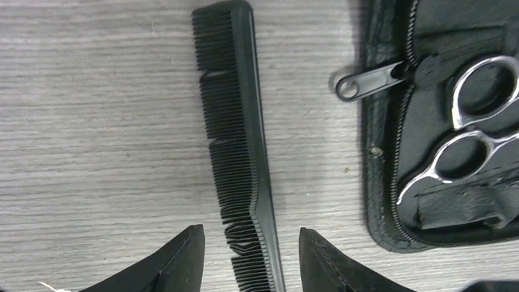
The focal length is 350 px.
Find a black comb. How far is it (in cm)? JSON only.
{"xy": [222, 20], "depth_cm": 11.8}
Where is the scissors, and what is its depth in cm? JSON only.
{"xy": [464, 119], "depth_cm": 13.6}
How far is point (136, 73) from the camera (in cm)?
12.5
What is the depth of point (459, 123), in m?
0.14
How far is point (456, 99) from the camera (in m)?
0.13
